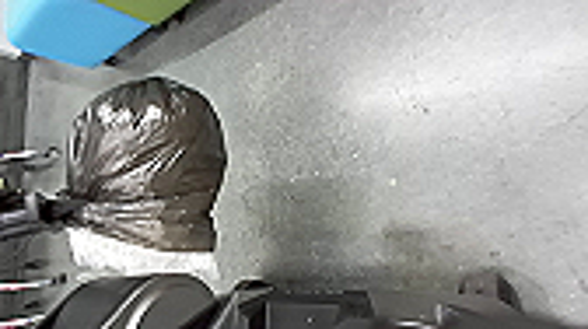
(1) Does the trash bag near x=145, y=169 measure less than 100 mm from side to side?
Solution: no
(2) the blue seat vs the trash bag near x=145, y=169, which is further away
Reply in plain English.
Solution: The blue seat is more distant.
